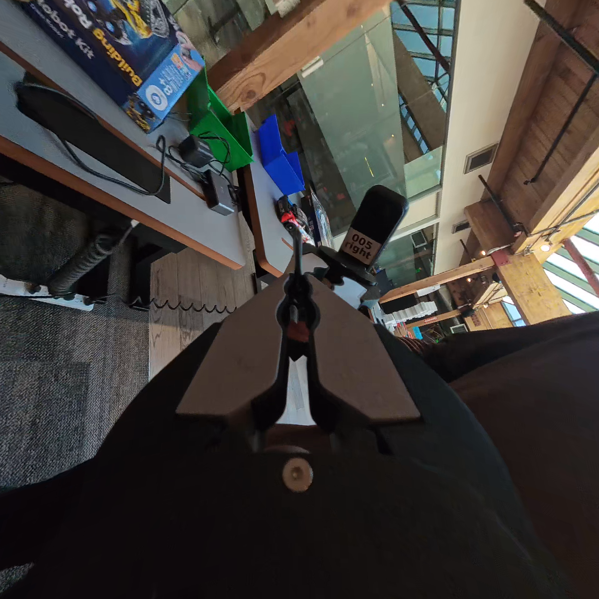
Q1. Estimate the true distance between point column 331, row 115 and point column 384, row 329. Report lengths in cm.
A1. 360.0

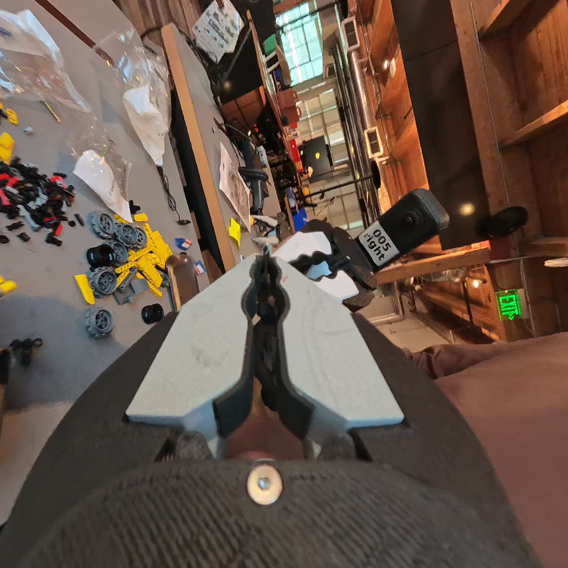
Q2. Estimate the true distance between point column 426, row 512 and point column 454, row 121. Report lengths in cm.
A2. 455.2

